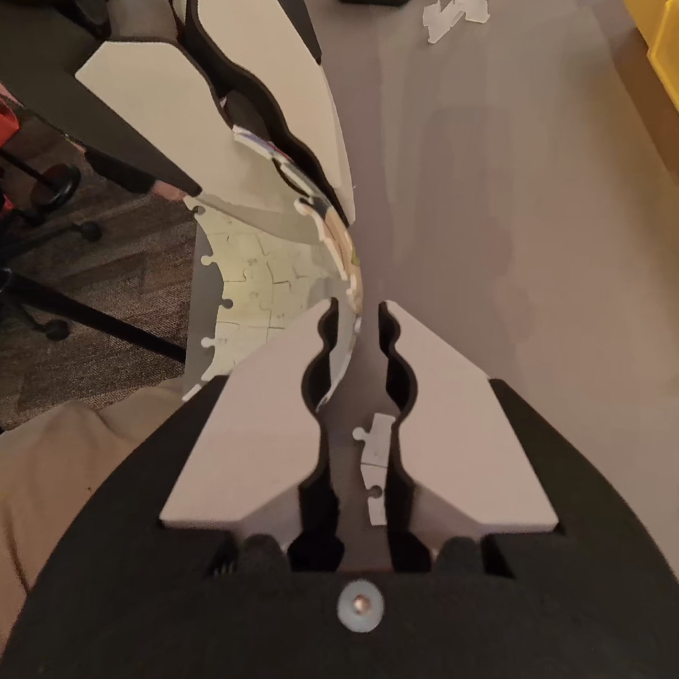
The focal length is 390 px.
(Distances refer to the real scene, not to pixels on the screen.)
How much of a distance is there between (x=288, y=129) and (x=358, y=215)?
9.9cm

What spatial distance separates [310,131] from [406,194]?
0.318 ft

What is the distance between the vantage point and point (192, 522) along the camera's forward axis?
64mm

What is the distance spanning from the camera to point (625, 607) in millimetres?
51

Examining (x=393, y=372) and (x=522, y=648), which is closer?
(x=522, y=648)

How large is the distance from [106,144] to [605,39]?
259 mm

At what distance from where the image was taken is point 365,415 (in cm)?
18.5

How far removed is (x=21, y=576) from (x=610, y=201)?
402 mm

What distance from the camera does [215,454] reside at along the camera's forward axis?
0.076 meters

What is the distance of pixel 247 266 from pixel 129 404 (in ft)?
0.675

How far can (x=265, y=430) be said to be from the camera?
8.1 centimetres

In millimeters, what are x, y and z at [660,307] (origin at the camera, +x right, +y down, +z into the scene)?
(134, -14, 154)

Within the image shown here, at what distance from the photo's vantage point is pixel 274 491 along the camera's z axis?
2.69 inches

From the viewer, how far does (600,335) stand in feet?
0.522

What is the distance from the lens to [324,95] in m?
0.137

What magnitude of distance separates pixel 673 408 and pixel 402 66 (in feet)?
0.878

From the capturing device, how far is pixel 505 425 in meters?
0.080

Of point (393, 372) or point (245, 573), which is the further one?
point (393, 372)

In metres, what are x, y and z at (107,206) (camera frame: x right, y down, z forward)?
(-0.890, -0.515, 1.539)

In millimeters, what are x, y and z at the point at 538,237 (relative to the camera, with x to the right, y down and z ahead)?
(98, -50, 184)
